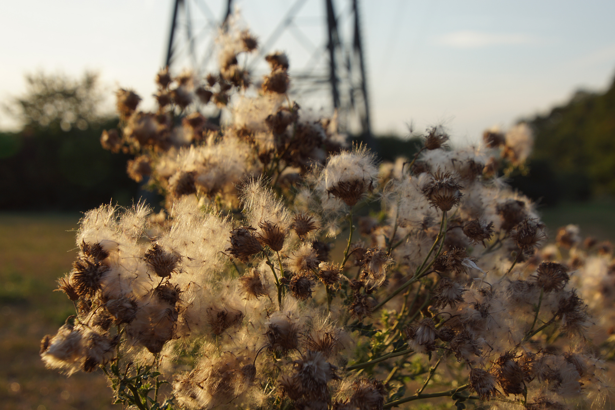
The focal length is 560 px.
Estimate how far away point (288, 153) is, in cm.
30.0
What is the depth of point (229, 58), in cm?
34.0
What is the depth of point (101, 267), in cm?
21.7
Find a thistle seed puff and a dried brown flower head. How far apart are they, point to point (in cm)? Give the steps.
Thistle seed puff: pixel (350, 175), depth ≈ 24.6 cm
Dried brown flower head: pixel (509, 374), depth ≈ 22.0 cm
Offset in the image plane ≈ 9.9 cm
Depth offset = 24.6 - 22.0 = 2.6 cm
Straight-line distance = √(offset in the image plane² + depth offset²) = √(9.9² + 2.6²) = 10.2 cm
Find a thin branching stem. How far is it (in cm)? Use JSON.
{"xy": [422, 265], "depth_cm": 23.5}
